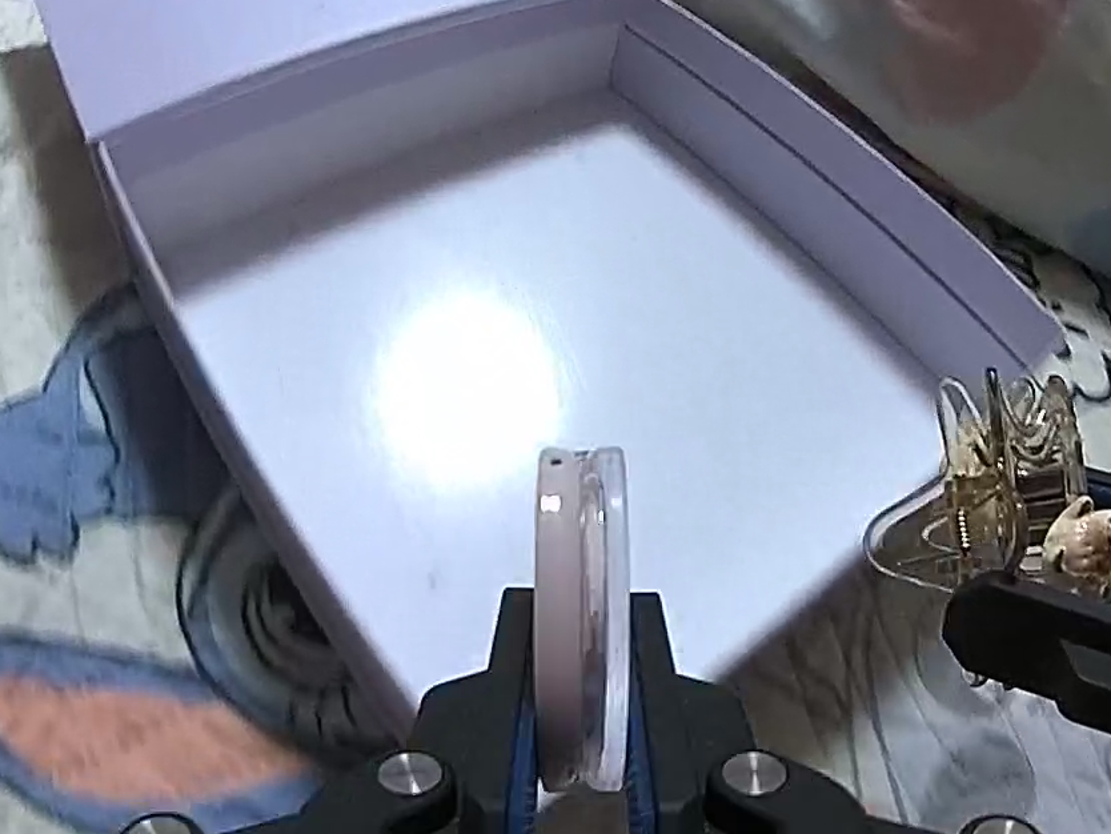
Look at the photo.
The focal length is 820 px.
**Which half of a mirrored copy of this photo contains the part of the open lilac box seen at x=791, y=196, right or left?**
left

**Tapping the open lilac box seen at x=791, y=196 on its right edge sends it which way, toward the centre or away from the centre of the image?**
toward the centre

